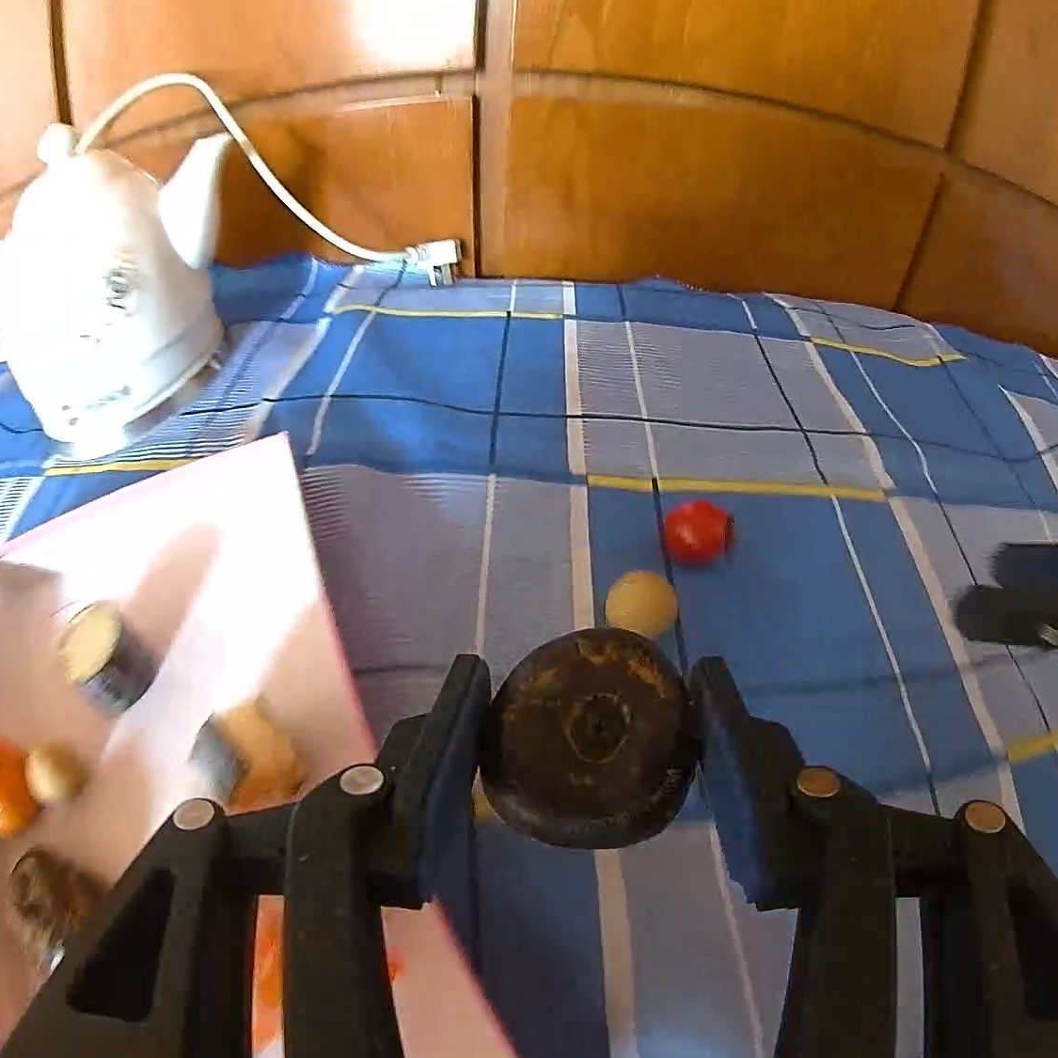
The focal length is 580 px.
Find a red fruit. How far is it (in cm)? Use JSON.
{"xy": [698, 531], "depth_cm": 23.8}
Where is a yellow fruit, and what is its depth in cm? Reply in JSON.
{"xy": [641, 604], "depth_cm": 21.1}
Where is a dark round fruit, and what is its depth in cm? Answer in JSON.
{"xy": [592, 738], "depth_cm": 10.0}
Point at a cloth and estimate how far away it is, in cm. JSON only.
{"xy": [828, 390], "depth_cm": 35.1}
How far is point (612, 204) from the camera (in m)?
0.400
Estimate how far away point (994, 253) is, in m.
0.421
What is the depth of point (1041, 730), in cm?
19.3
